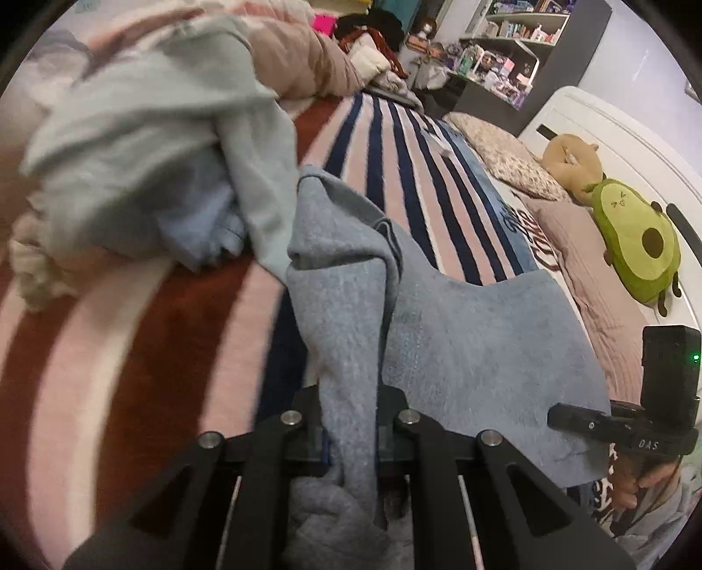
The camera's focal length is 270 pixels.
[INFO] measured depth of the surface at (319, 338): 101 mm.
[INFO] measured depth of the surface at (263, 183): 224 mm.
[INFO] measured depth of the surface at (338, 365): 92 mm.
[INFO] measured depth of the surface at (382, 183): 413 mm.
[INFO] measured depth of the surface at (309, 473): 65 mm.
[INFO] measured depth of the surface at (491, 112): 995 mm.
